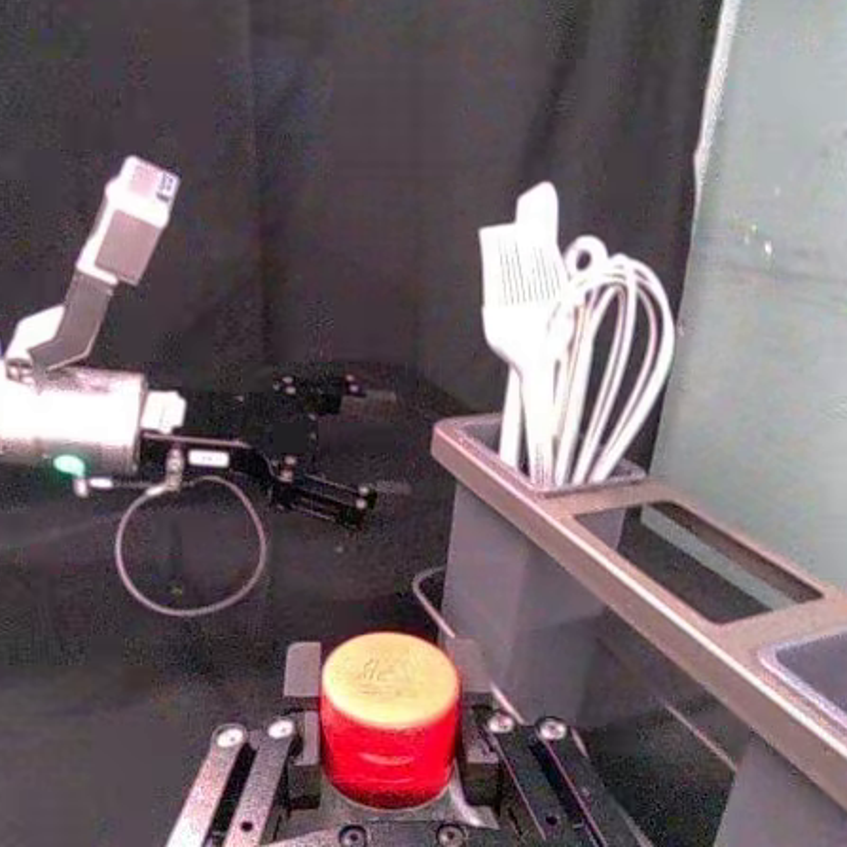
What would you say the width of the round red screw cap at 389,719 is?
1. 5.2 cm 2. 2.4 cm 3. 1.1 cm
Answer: 2. 2.4 cm
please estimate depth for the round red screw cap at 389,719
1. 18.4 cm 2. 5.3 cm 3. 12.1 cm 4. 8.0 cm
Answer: 3. 12.1 cm
